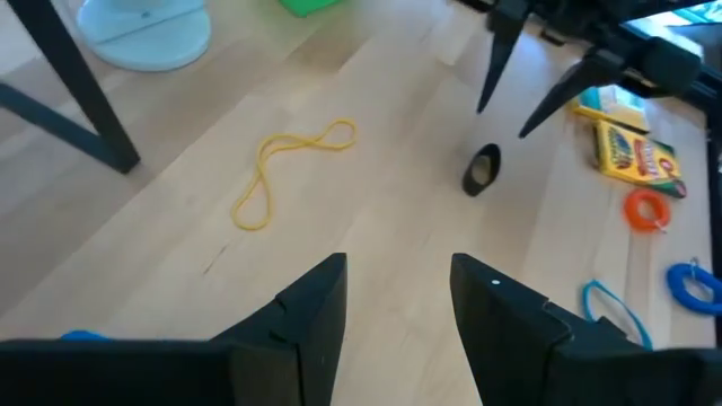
Prompt: Tell me the gap between the fingertips and the orange coil seen at (645, 224). (Unit: cm)
Response: 36.6cm

